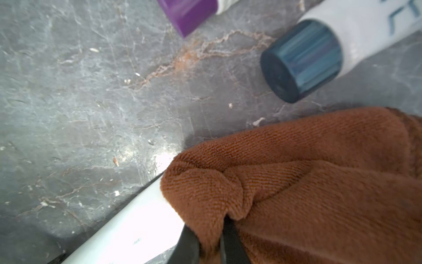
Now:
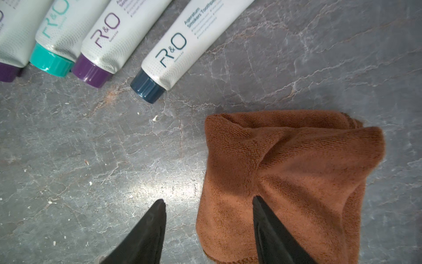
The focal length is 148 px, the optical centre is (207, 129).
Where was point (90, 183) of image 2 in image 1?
[116, 193]
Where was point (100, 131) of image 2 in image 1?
[152, 118]
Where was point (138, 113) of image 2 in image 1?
[230, 106]
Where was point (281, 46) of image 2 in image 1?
out of view
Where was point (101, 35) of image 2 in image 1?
out of view
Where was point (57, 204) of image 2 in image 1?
[56, 209]
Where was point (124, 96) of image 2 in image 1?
[213, 68]
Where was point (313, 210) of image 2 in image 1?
out of view
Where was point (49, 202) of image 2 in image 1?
[43, 203]
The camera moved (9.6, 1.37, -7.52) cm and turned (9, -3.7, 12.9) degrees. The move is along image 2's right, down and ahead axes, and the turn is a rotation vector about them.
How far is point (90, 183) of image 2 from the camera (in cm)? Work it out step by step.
Same point in image 1: (116, 193)
Lens distortion: small
With the camera's turn undone = (116, 193) rotated by (-9, 3.7, -12.9) degrees = (141, 239)
Parallax in y = 239 − 183 = 56 px
Pixels from centre = 239 − 129 = 110 px
Depth = (focal length × move down − pixels from centre × move ahead) / parallax = (148 × 1.37 − 110 × (-7.52)) / 56 = (202.76 − (-827.2)) / 56 = 1029.96 / 56 = 18.4 cm
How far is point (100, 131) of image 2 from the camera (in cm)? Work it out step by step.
Same point in image 1: (152, 118)
Lens distortion: small
With the camera's turn undone = (152, 118) rotated by (-9, 3.7, -12.9) degrees = (164, 152)
Parallax in x = 164 − 100 = 64 px
Pixels from centre = 164 − 207 = -43 px
Depth = (focal length × move right − pixels from centre × move ahead) / parallax = (148 × 9.6 − (-43) × (-7.52)) / 64 = (1420.8 − 323.36) / 64 = 1097.44 / 64 = 17.1 cm
